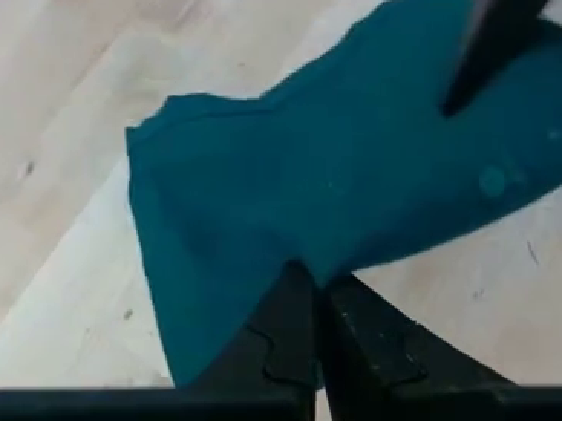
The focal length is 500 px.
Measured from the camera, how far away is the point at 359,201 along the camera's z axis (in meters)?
0.116

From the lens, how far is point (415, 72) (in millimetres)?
122

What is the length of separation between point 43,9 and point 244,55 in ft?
0.412

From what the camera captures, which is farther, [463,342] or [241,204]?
[463,342]

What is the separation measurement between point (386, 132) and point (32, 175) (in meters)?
0.232

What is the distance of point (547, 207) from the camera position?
11.44 inches

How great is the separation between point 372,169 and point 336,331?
0.047 metres

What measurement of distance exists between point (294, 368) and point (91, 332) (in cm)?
23.9

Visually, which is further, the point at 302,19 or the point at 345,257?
the point at 302,19

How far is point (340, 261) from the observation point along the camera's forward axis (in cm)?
11.1

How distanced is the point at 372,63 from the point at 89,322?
0.718ft

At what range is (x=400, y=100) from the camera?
121 mm

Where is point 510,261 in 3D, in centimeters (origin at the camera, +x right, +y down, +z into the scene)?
(13.0, 2.8, 28.7)

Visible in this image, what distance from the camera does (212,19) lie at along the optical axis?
11.56 inches

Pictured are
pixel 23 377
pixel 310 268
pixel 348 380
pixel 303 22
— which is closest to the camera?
pixel 348 380

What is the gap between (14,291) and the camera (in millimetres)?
272

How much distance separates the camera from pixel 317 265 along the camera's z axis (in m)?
0.103

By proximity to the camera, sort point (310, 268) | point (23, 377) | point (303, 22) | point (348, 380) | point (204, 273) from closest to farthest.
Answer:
1. point (348, 380)
2. point (310, 268)
3. point (204, 273)
4. point (23, 377)
5. point (303, 22)

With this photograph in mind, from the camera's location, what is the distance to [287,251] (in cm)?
11.9

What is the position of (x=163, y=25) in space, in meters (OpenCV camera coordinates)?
(-0.071, -0.112, 0.292)

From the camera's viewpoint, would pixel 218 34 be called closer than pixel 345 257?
No

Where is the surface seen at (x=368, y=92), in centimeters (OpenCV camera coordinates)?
(2.2, -3.0, 12.4)

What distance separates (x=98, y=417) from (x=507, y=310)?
0.944ft
